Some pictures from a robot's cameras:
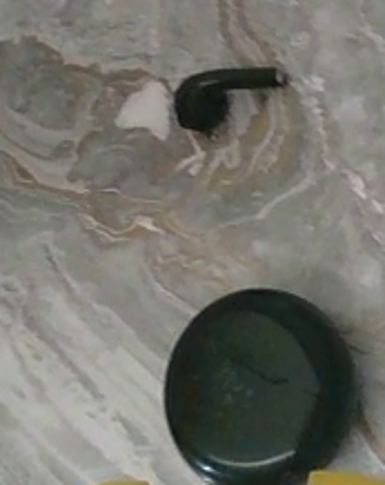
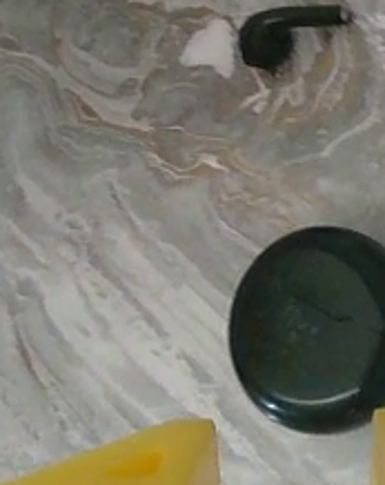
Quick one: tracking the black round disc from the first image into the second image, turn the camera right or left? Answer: right
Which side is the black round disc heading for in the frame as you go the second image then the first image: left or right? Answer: left
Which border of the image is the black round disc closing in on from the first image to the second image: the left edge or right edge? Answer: right edge
